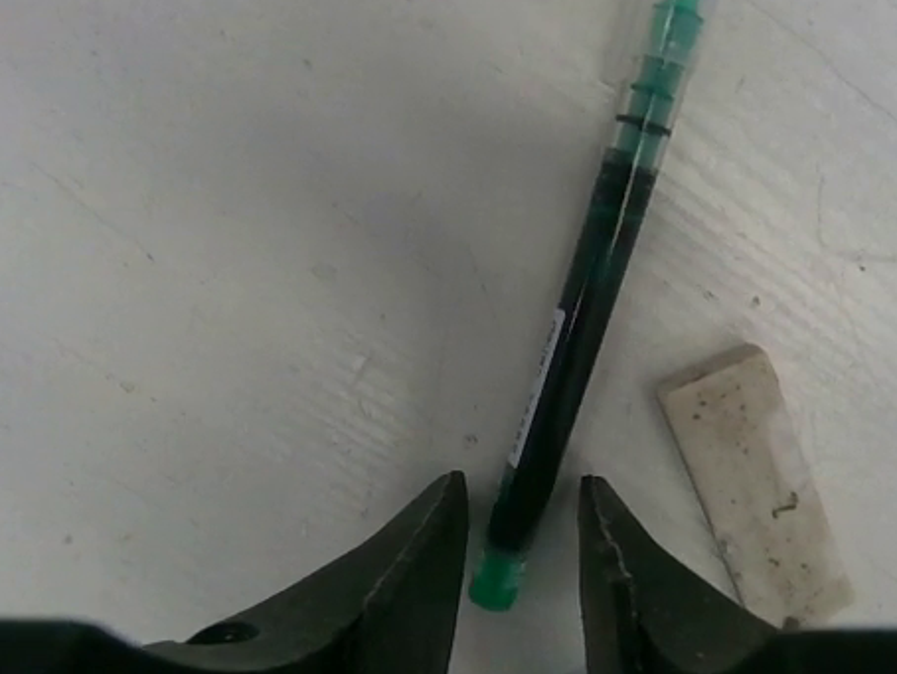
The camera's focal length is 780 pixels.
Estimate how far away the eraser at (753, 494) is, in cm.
14.2
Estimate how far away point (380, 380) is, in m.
0.14
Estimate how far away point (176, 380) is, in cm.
14.2
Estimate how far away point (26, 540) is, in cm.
15.0
